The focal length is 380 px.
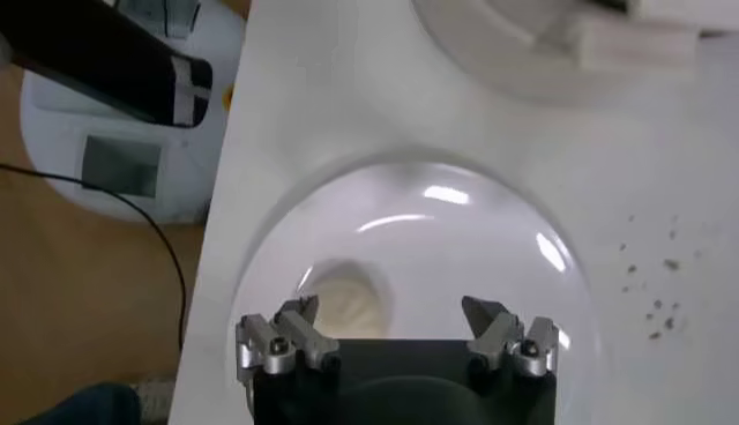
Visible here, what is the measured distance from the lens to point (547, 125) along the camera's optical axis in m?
0.38

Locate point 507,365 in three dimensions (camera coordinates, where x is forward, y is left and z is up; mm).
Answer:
(152, -54, -61)

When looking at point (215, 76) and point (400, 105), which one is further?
point (215, 76)

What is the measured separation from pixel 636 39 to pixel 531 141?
0.14 metres

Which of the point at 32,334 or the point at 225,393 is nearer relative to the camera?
the point at 225,393

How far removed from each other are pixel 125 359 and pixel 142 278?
22.1 cm

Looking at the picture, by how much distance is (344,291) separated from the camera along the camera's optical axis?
33.5 centimetres

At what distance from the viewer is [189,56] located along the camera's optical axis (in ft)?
2.91

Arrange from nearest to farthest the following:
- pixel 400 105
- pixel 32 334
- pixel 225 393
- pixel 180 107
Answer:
pixel 225 393 → pixel 400 105 → pixel 180 107 → pixel 32 334

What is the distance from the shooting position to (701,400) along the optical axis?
355 mm

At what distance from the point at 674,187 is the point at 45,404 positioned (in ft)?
4.71

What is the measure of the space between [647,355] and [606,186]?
16.5 cm

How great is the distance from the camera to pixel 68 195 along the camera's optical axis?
0.87 meters

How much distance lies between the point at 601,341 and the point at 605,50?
9.95 inches

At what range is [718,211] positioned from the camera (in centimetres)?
38.1

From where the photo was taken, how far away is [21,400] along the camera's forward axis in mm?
1000

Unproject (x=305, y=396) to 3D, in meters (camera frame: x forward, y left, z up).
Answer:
(0.129, 0.023, -0.063)

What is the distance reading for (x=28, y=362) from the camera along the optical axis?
101.2 centimetres

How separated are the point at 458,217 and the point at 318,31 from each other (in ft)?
0.76

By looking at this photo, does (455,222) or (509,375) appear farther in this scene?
(455,222)

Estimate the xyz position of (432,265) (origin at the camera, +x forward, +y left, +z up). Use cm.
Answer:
(34.7, -5.4, -4.7)

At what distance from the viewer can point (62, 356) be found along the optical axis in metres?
1.02

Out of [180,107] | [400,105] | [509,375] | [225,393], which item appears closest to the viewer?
[509,375]
